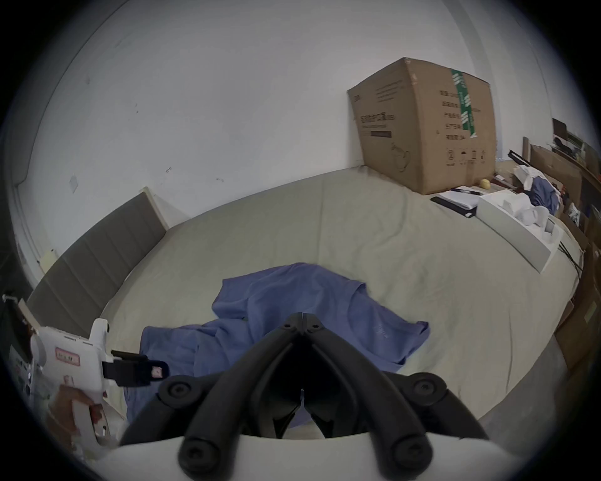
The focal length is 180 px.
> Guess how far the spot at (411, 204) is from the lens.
Roughly 0.488 m from the viewpoint.
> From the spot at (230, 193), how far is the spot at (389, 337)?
The distance is about 1.136 m.
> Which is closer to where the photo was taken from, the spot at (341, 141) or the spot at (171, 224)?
Going with the spot at (341, 141).
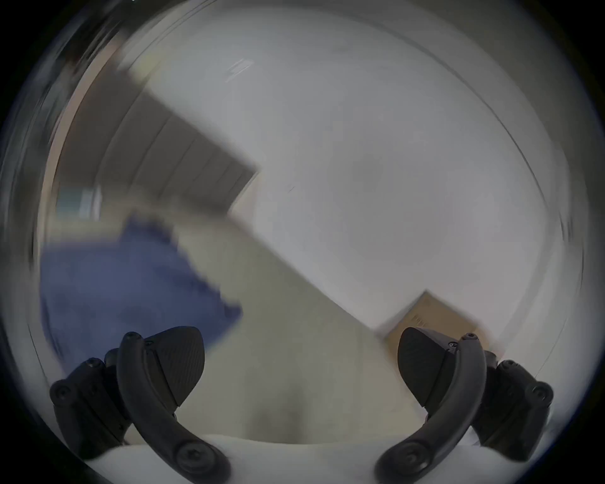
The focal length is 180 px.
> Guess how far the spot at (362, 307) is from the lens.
Roughly 1.166 m from the viewpoint.
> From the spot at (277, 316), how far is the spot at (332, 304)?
The distance is about 0.562 m.
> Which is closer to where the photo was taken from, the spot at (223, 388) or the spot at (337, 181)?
Going with the spot at (223, 388).
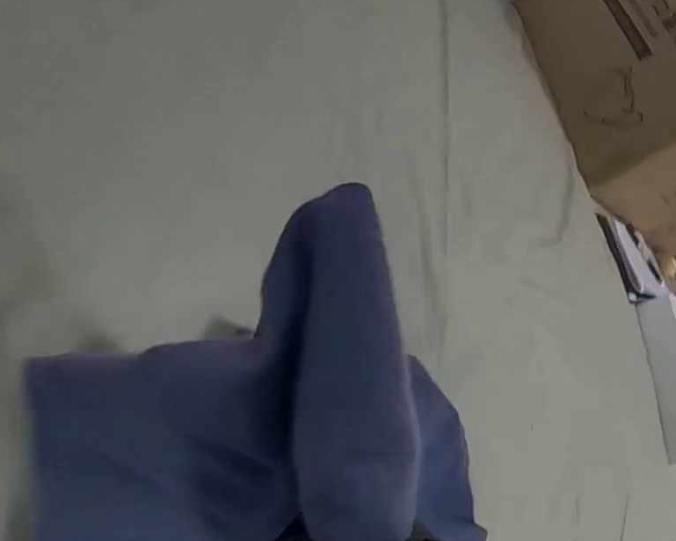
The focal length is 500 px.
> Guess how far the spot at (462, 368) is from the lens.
Roughly 0.396 m from the viewpoint.
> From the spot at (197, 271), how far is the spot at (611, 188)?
The distance is about 0.757 m.
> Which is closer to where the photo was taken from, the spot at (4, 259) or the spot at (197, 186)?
Going with the spot at (4, 259).
